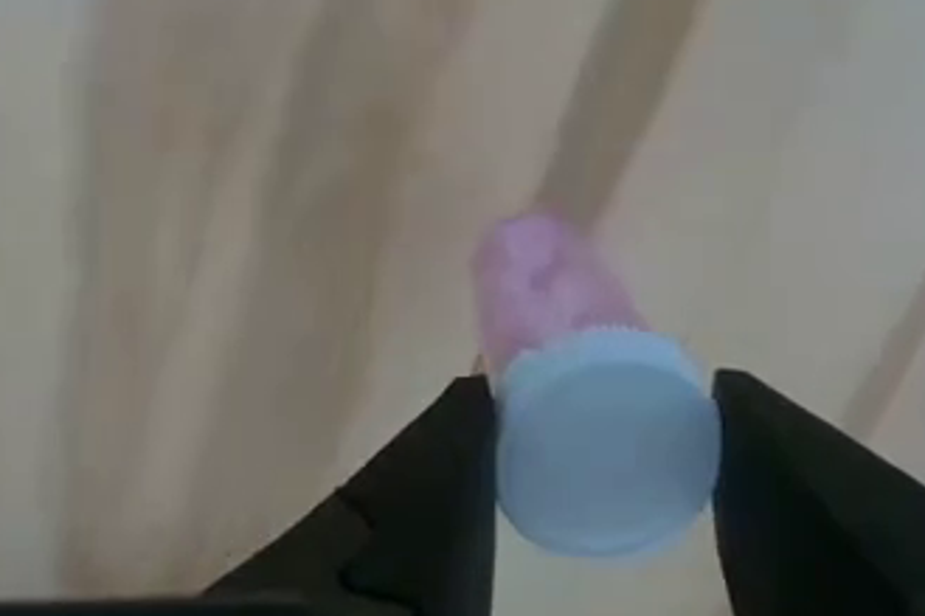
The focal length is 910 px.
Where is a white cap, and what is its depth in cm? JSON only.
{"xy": [608, 412], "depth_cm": 9.4}
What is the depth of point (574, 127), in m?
0.166
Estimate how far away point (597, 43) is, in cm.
16.2
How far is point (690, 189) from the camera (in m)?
0.172
